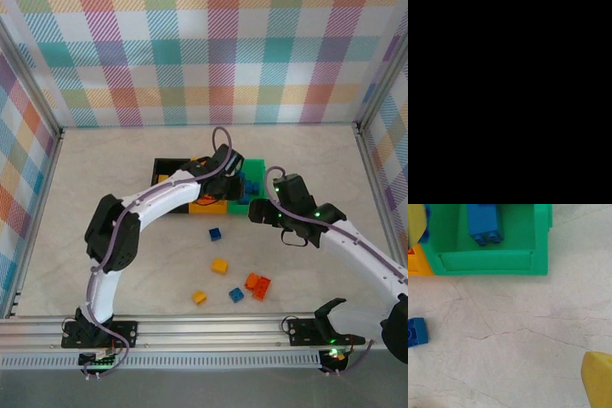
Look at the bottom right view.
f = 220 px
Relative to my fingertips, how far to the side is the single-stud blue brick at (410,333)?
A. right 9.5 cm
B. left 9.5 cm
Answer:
B
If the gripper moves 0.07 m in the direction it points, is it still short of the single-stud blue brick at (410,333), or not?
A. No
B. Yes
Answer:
B
